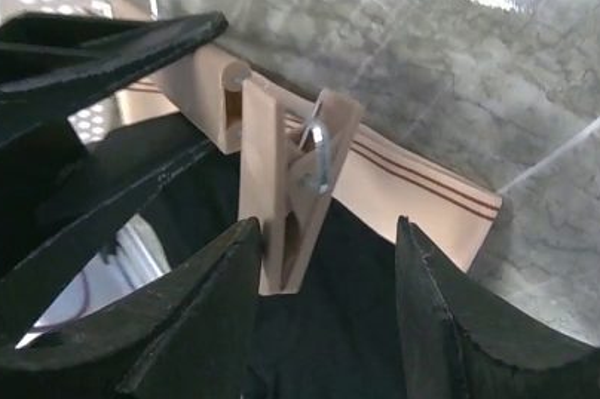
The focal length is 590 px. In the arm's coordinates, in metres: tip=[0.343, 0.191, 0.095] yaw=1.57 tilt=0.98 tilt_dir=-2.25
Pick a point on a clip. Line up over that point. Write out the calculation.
Clip: at (291, 163)
Spot straight below the gripper: (326, 232)
Error right in the image: about -0.005 m
Error up in the image: about 0.018 m
Image right, in the arm's axes = (cos(yaw), sin(yaw)) = (cos(1.57), sin(1.57)) = (0.001, 1.000)
Image up, in the arm's axes = (-sin(yaw), cos(yaw)) = (-1.000, 0.001)
Move = error right * image right + error up * image up = -0.005 * (0.001, 1.000) + 0.018 * (-1.000, 0.001) = (-0.018, -0.005) m
New position = tip + move = (0.343, 0.191) + (-0.018, -0.005) = (0.325, 0.186) m
Length of the move = sqrt((-0.018)^2 + (-0.005)^2) = 0.019 m
Already lined up (within 0.02 m)? 0.019 < 0.02, so yes
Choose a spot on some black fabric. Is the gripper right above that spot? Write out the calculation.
Black fabric: at (324, 393)
Spot straight below the gripper: (326, 232)
Error right in the image: about -0.103 m
Error up in the image: about -0.161 m
Image right, in the arm's axes = (cos(yaw), sin(yaw)) = (cos(1.57), sin(1.57)) = (0.001, 1.000)
Image up, in the arm's axes = (-sin(yaw), cos(yaw)) = (-1.000, 0.001)
Move = error right * image right + error up * image up = -0.103 * (0.001, 1.000) + (-0.161) * (-1.000, 0.001) = (0.161, -0.103) m
New position = tip + move = (0.343, 0.191) + (0.161, -0.103) = (0.504, 0.088) m
Length of the move = sqrt(0.161^2 + (-0.103)^2) = 0.191 m
Lined up (within 0.02 m)? 0.191 >= 0.02, so no
